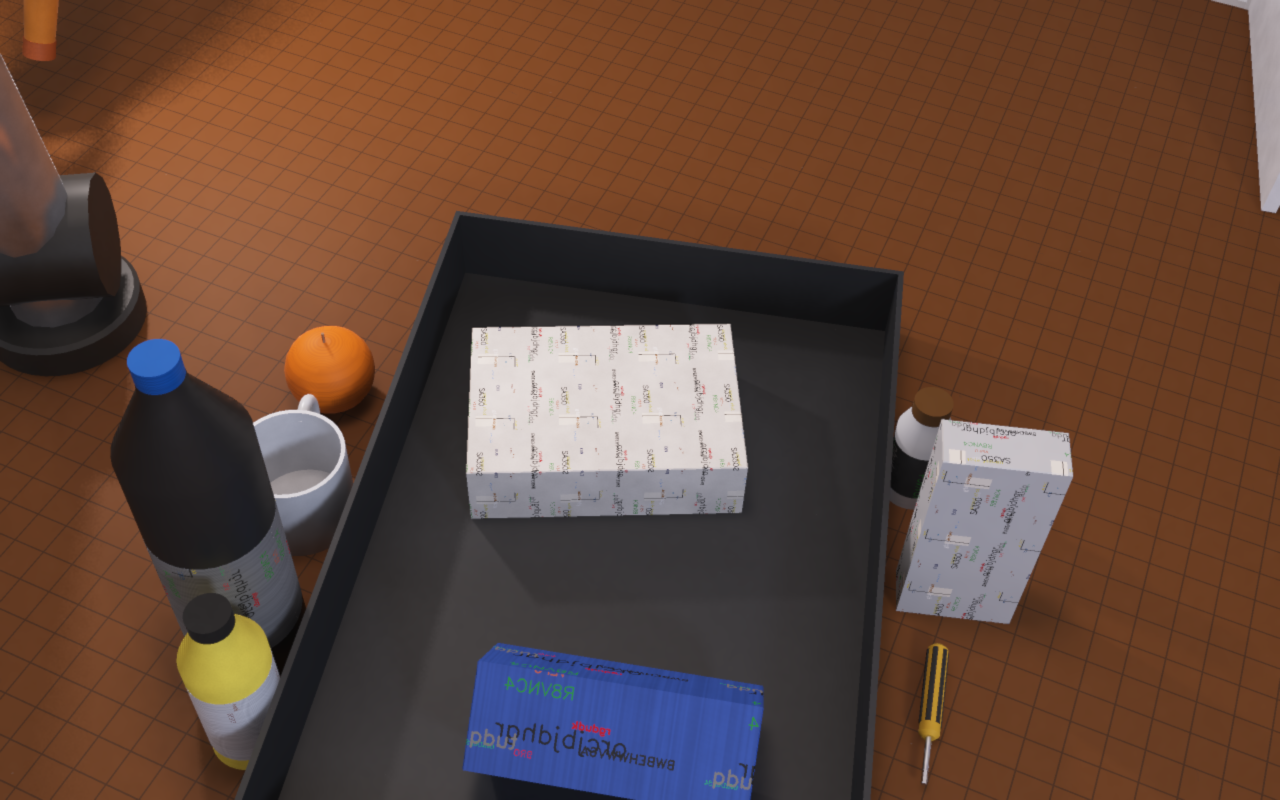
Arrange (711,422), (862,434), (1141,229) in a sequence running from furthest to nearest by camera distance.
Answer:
(1141,229)
(862,434)
(711,422)

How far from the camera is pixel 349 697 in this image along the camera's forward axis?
3.345 ft

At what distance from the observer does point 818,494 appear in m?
1.151

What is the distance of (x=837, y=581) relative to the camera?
109.7 cm

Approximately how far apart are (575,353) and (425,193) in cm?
31.5

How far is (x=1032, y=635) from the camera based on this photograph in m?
1.073

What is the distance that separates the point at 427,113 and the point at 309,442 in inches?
18.73

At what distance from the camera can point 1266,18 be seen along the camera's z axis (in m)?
1.531

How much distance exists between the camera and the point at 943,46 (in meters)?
1.563

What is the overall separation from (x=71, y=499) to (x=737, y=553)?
537 millimetres

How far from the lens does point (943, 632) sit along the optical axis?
1.073 meters

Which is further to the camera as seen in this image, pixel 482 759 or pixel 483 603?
pixel 483 603

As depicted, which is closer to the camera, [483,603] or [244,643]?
[244,643]

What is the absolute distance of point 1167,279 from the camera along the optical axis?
1.331m

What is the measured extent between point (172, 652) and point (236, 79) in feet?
2.284

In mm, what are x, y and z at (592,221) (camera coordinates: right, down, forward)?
(-46, -173, 1361)

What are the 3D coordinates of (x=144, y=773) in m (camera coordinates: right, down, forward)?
(-0.346, 0.261, 0.980)

